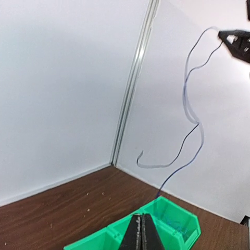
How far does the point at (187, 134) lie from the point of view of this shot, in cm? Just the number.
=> 70.4
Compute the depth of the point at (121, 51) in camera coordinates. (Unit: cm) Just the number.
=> 71.1
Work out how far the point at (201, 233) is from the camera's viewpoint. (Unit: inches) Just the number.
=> 18.6
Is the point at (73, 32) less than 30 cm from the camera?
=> No
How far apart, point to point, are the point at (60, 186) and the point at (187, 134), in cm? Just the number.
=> 55.1
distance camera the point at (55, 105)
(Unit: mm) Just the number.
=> 539
